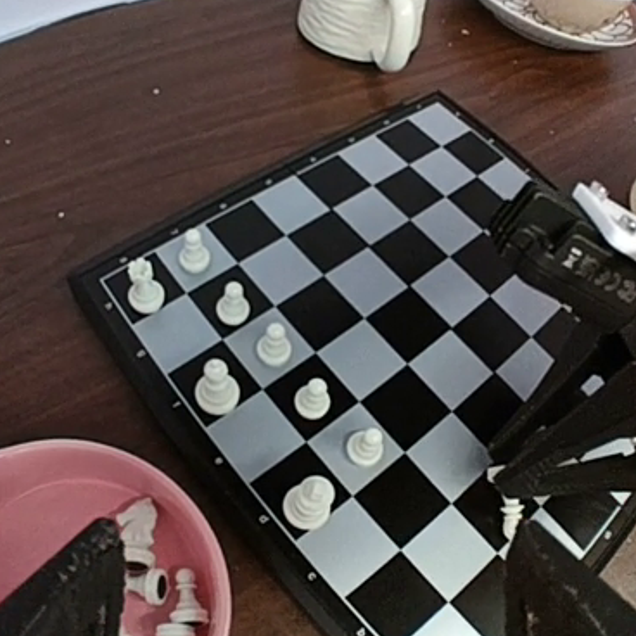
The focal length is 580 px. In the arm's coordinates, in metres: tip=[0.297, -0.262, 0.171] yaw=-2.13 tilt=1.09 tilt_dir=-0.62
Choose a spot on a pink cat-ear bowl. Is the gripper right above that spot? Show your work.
Pink cat-ear bowl: pixel (6, 508)
Where the gripper would land: (277, 604)
Error right in the picture ≈ -0.122 m
Error up in the picture ≈ 0.027 m
Picture right, in the arm's axes = (cos(yaw), sin(yaw)) = (cos(-2.13), sin(-2.13)) = (-0.531, -0.848)
Picture up, in the arm's axes = (-sin(yaw), cos(yaw)) = (0.848, -0.531)
Move = error right · picture right + error up · picture up = -0.122 · (-0.531, -0.848) + 0.027 · (0.848, -0.531) = (0.088, 0.089) m
Target = tip + move = (0.297, -0.262) + (0.088, 0.089) = (0.385, -0.173) m
Distance to move = √(0.088² + 0.089²) = 0.125 m
Lined up (within 0.02 m)? 0.125 ≥ 0.02, so no
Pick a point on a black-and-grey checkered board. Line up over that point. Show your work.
Black-and-grey checkered board: pixel (358, 246)
Where the gripper would land: (277, 604)
Error right in the picture ≈ 0.036 m
Error up in the picture ≈ 0.180 m
Picture right, in the arm's axes = (cos(yaw), sin(yaw)) = (cos(-2.13), sin(-2.13)) = (-0.531, -0.848)
Picture up, in the arm's axes = (-sin(yaw), cos(yaw)) = (0.848, -0.531)
Move = error right · picture right + error up · picture up = 0.036 · (-0.531, -0.848) + 0.180 · (0.848, -0.531) = (0.134, -0.126) m
Target = tip + move = (0.297, -0.262) + (0.134, -0.126) = (0.431, -0.388) m
Distance to move = √(0.134² + (-0.126)²) = 0.184 m
Lined up already (within 0.02 m)? 0.184 ≥ 0.02, so no
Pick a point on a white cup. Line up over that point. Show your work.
White cup: pixel (362, 4)
Where the gripper would land: (277, 604)
Error right in the picture ≈ 0.042 m
Error up in the picture ≈ 0.368 m
Picture right, in the arm's axes = (cos(yaw), sin(yaw)) = (cos(-2.13), sin(-2.13)) = (-0.531, -0.848)
Picture up, in the arm's axes = (-sin(yaw), cos(yaw)) = (0.848, -0.531)
Move = error right · picture right + error up · picture up = 0.042 · (-0.531, -0.848) + 0.368 · (0.848, -0.531) = (0.290, -0.231) m
Target = tip + move = (0.297, -0.262) + (0.290, -0.231) = (0.587, -0.493) m
Distance to move = √(0.290² + (-0.231)²) = 0.371 m
Lined up already (within 0.02 m)? 0.371 ≥ 0.02, so no
